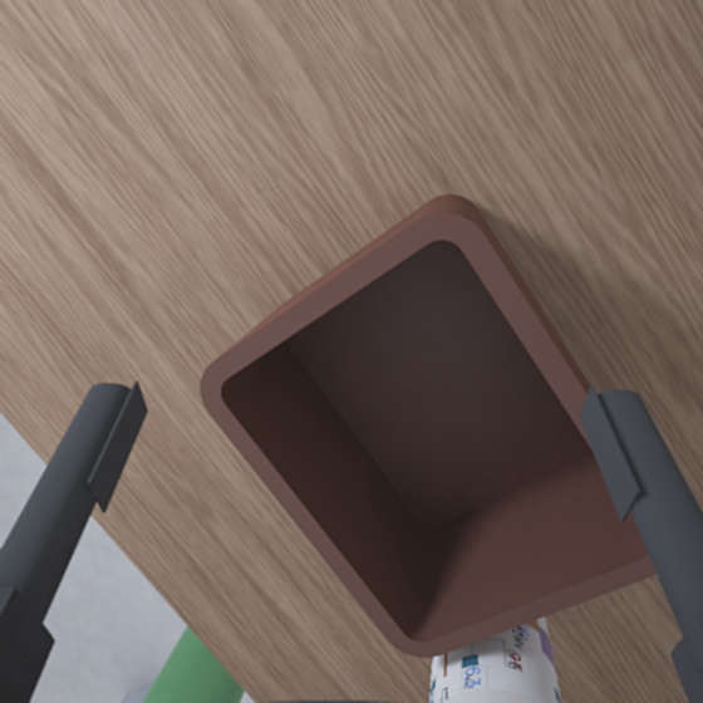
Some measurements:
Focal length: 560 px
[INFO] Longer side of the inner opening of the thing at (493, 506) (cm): 14.6
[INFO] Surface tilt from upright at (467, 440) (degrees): 90
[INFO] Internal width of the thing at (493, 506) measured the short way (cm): 11.1
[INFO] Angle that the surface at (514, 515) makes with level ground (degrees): 90
